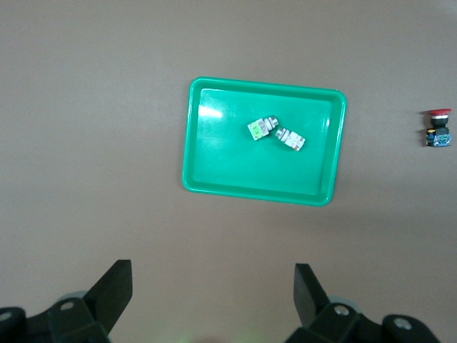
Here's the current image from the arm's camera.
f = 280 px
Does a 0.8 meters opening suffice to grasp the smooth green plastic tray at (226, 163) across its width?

yes

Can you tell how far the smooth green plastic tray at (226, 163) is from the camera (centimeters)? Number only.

63.9

